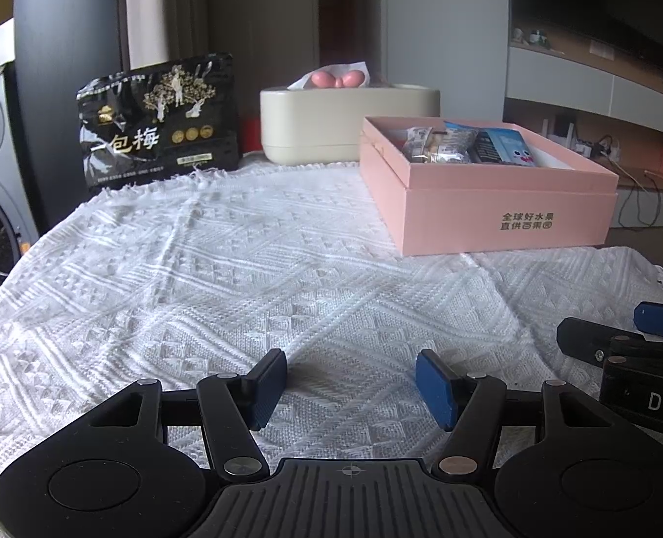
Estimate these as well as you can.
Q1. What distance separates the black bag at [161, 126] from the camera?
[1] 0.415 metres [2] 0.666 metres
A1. [1] 0.415 metres

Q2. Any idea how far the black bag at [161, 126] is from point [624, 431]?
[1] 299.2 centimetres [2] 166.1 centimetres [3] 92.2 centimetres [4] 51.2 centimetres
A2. [4] 51.2 centimetres

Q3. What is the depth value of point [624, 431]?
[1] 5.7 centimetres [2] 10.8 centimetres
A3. [1] 5.7 centimetres

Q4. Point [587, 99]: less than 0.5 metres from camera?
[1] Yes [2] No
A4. [2] No

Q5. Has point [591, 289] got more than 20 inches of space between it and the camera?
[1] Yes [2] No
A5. [2] No

